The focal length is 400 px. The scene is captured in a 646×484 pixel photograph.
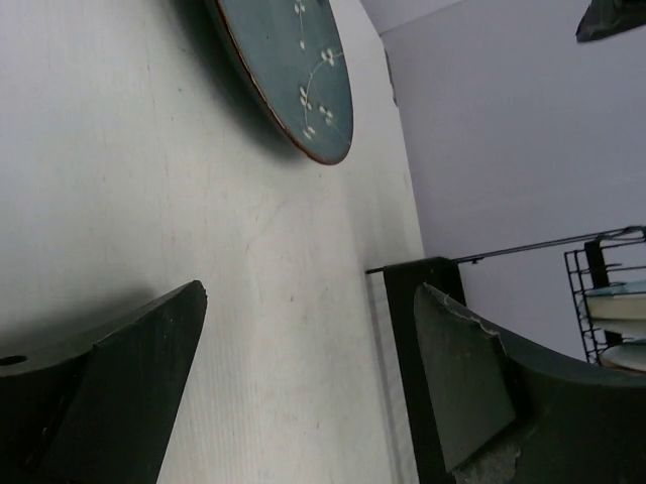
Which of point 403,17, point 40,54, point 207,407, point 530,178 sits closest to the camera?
point 40,54

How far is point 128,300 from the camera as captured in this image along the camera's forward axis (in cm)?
14.0

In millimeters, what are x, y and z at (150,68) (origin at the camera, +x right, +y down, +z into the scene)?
(-75, -78, 170)

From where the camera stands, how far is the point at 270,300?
225mm

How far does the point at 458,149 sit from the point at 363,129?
322mm

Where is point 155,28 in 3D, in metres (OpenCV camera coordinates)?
(-0.076, -0.099, 0.177)

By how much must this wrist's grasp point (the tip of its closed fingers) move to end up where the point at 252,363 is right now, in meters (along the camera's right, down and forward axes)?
(-0.029, 0.042, 0.050)

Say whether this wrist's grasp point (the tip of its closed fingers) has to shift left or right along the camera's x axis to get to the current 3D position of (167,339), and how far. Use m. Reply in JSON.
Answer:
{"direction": "left", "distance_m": 0.040}

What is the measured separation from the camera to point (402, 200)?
0.625m

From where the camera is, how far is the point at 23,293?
0.109 meters

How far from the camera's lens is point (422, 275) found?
14.15 inches

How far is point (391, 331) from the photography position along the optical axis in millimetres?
435

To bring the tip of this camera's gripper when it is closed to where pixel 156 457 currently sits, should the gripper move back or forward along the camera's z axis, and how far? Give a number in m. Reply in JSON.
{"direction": "back", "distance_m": 0.039}

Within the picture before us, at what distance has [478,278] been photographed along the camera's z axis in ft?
2.366

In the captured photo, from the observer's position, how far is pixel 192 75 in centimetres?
19.5

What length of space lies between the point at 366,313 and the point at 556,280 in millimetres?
464

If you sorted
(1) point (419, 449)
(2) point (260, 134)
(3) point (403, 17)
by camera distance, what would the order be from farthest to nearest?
(3) point (403, 17) → (1) point (419, 449) → (2) point (260, 134)

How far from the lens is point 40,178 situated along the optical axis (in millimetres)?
119

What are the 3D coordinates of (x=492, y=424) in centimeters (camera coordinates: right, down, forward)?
(3.5, 3.7, 8.2)

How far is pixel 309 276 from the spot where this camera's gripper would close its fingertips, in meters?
0.127

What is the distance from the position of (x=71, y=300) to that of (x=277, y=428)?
0.130 metres

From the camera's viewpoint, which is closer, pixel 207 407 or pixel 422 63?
pixel 207 407

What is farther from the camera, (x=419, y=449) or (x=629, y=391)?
(x=419, y=449)

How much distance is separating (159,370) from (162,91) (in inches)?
4.87

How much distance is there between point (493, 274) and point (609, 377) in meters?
0.700

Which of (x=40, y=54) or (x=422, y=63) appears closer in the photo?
(x=40, y=54)

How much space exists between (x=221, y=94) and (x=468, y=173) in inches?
23.88
